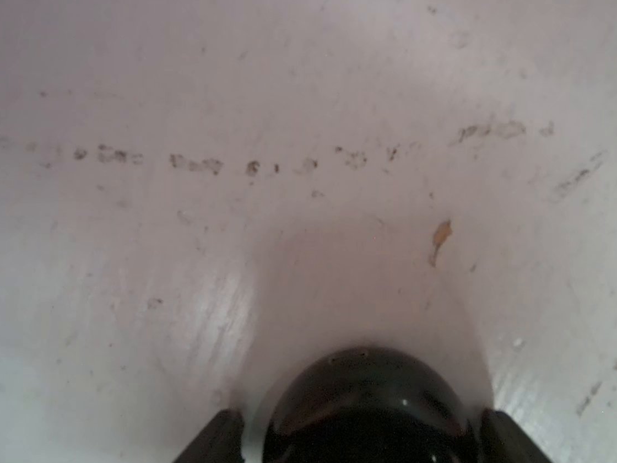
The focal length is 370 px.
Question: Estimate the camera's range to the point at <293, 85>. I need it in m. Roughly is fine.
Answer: 0.08 m

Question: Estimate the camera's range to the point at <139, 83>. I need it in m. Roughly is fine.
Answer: 0.09 m

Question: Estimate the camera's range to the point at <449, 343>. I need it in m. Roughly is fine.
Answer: 0.09 m

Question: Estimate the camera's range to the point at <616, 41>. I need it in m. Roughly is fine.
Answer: 0.07 m

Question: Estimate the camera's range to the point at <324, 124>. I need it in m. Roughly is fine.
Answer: 0.09 m

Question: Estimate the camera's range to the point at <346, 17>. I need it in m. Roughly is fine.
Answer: 0.08 m

